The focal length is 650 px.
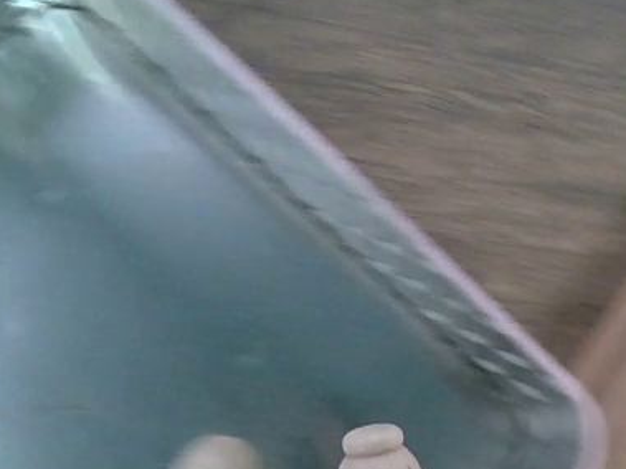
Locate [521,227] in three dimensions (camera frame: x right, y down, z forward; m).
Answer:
(0.058, -0.002, 0.176)

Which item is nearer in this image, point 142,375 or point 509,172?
point 142,375

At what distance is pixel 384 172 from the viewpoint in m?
0.180

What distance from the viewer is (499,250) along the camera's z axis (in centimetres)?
17.4

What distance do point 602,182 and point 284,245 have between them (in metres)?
0.092

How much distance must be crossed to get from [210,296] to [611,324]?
102 millimetres

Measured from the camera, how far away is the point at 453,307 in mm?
139

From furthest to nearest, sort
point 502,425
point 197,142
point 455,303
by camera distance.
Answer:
point 197,142, point 502,425, point 455,303

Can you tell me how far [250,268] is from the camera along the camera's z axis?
167 mm

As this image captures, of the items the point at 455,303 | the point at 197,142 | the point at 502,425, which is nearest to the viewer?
the point at 455,303

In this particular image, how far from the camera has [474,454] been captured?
6.05 inches

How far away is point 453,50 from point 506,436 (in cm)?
11.1

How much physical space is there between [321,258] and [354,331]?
0.068 feet

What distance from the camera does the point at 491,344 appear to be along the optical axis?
0.136m

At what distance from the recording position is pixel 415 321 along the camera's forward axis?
0.539 feet

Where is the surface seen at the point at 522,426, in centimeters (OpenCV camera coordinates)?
(5.2, 4.8, 15.3)

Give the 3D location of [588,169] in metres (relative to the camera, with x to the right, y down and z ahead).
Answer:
(0.079, -0.019, 0.181)

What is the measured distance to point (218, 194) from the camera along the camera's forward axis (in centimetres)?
17.3

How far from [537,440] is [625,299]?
4.5 centimetres

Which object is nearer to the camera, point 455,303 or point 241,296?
point 455,303

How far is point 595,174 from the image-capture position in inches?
7.12

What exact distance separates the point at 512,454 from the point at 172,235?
0.102 meters
